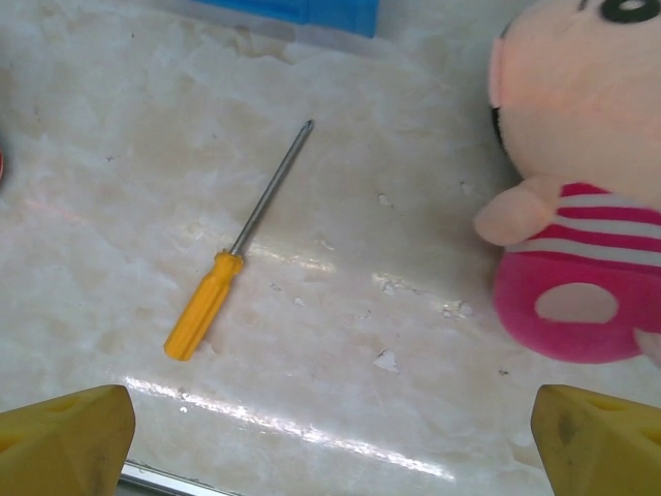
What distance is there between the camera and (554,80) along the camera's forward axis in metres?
0.172

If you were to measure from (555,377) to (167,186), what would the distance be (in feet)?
0.866

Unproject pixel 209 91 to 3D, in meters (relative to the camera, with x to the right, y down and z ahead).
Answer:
(-0.078, -0.103, 0.258)

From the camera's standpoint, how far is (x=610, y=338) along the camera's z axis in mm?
182

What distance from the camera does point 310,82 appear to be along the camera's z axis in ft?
0.840

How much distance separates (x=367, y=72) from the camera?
0.255m

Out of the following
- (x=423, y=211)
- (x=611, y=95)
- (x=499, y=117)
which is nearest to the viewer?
(x=611, y=95)

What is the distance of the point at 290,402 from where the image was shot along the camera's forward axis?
245mm

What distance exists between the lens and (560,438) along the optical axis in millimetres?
84

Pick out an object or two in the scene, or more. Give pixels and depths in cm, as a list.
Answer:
- pink plush doll [578,155]: 17.6 cm

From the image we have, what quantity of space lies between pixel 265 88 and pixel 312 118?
0.036 metres

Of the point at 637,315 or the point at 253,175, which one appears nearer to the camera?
the point at 637,315

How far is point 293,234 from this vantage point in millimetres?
251

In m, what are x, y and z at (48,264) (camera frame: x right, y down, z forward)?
(-0.180, 0.007, 0.257)

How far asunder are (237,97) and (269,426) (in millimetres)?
205

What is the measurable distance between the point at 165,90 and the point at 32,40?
98 millimetres

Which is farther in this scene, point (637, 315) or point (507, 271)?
point (507, 271)

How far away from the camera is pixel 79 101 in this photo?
0.860ft
